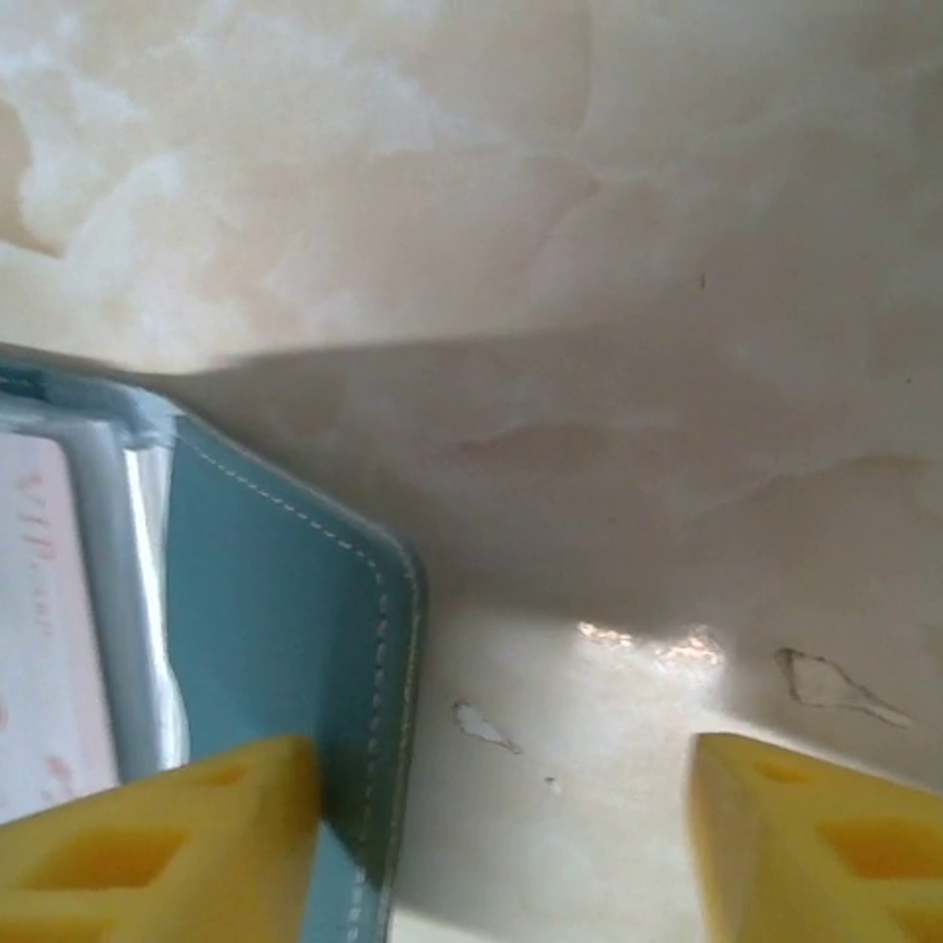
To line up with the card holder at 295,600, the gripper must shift left.
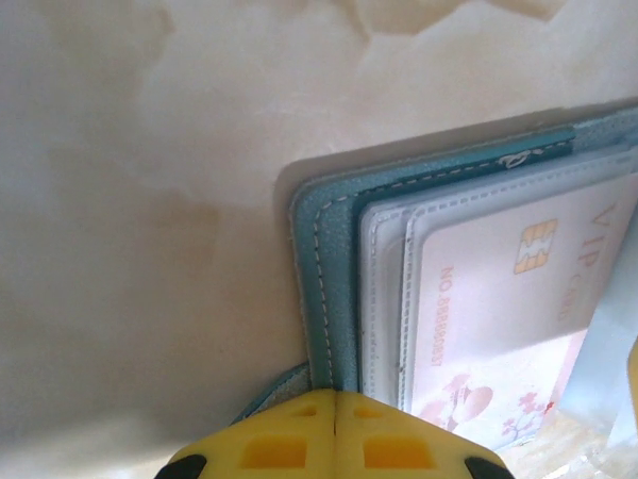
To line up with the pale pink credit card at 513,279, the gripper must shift right.
